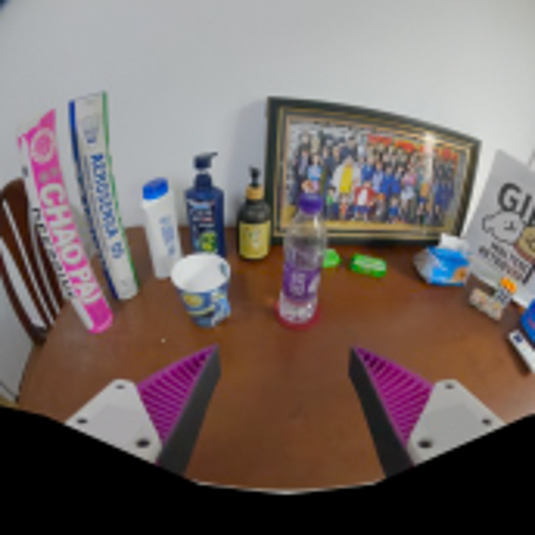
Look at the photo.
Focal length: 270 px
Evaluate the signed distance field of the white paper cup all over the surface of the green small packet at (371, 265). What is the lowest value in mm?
~286 millimetres.
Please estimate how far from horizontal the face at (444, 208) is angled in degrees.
~79°.
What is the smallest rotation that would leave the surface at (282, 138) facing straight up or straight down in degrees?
~81°.
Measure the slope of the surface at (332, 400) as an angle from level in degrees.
~0°.
